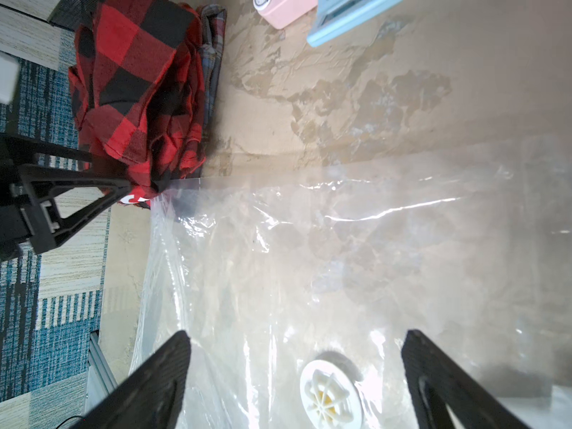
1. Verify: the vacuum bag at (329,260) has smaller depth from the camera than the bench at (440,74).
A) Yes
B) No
B) No
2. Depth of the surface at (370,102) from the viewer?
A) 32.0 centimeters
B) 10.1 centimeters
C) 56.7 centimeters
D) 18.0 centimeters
D) 18.0 centimeters
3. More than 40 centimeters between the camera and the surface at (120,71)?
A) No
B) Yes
A) No
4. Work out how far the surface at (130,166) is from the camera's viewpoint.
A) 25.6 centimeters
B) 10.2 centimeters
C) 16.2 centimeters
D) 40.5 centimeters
A) 25.6 centimeters
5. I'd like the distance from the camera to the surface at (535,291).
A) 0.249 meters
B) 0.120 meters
B) 0.120 meters
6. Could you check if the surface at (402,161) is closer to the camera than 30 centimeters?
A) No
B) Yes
B) Yes
